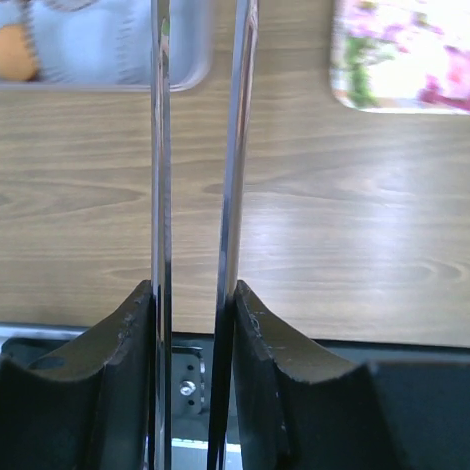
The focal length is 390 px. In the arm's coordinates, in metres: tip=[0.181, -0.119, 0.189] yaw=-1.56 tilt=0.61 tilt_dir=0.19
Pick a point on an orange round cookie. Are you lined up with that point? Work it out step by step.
Orange round cookie: at (13, 62)
Going straight down, the gripper lands at: (222, 203)
Offset right in the image ~ -0.154 m
Offset up in the image ~ 0.107 m
Image right, in the arm's axes = (cos(yaw), sin(yaw)) = (cos(-1.56), sin(-1.56)) = (0.011, -1.000)
Image up, in the arm's axes = (-sin(yaw), cos(yaw)) = (1.000, 0.011)
Move = offset right * image right + offset up * image up = -0.154 * (0.011, -1.000) + 0.107 * (1.000, 0.011) = (0.105, 0.155) m
Target = tip + move = (0.181, -0.119) + (0.105, 0.155) = (0.286, 0.036) m
Length of the move = sqrt(0.105**2 + 0.155**2) = 0.187 m
Lined up (within 0.02 m)? 0.187 >= 0.02, so no
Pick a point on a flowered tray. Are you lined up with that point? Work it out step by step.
Flowered tray: at (407, 55)
Going straight down, the gripper lands at: (222, 203)
Offset right in the image ~ 0.128 m
Offset up in the image ~ 0.108 m
Image right, in the arm's axes = (cos(yaw), sin(yaw)) = (cos(-1.56), sin(-1.56)) = (0.011, -1.000)
Image up, in the arm's axes = (-sin(yaw), cos(yaw)) = (1.000, 0.011)
Move = offset right * image right + offset up * image up = 0.128 * (0.011, -1.000) + 0.108 * (1.000, 0.011) = (0.109, -0.127) m
Target = tip + move = (0.181, -0.119) + (0.109, -0.127) = (0.290, -0.246) m
Length of the move = sqrt(0.109**2 + (-0.127)**2) = 0.167 m
Lined up (within 0.02 m)? 0.167 >= 0.02, so no
